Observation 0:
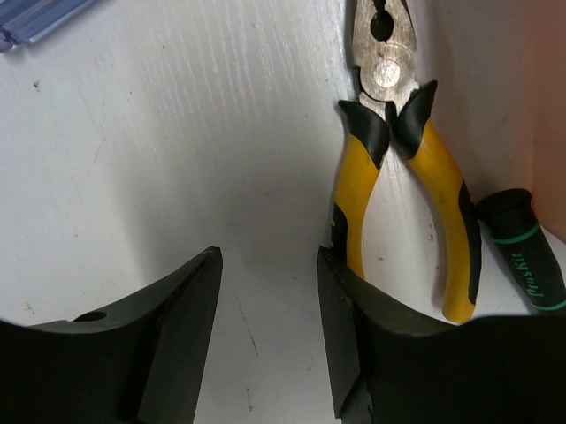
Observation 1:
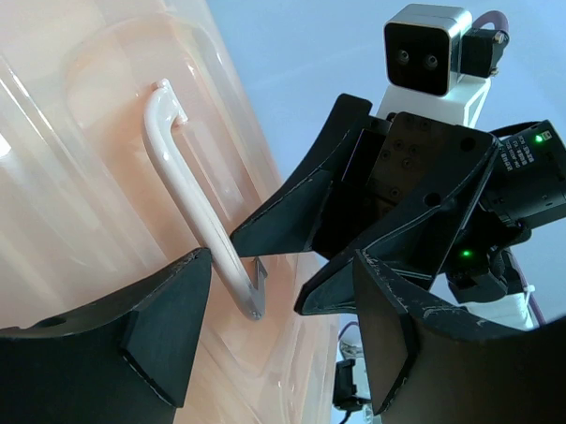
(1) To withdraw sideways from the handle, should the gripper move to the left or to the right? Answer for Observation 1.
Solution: right
